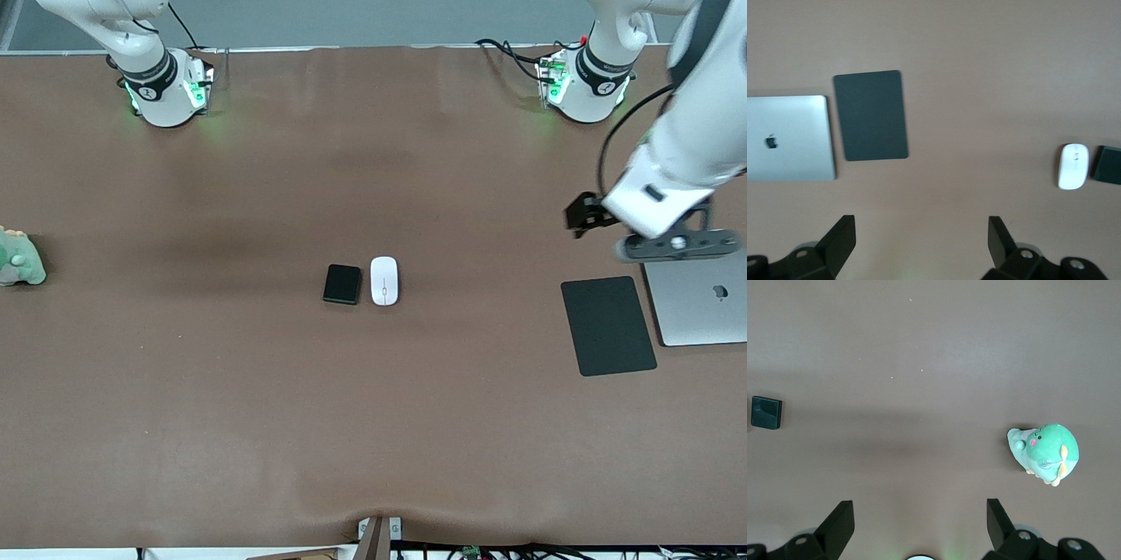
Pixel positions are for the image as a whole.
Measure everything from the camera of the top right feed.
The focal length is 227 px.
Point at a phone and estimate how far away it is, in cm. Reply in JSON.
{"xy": [1107, 164], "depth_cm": 52.4}
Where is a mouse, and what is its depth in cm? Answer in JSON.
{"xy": [1072, 166], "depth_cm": 51.6}
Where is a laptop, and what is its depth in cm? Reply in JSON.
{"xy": [787, 138], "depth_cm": 55.1}
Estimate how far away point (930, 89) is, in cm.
51.9
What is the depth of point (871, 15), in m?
0.49
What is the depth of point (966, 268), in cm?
61.1
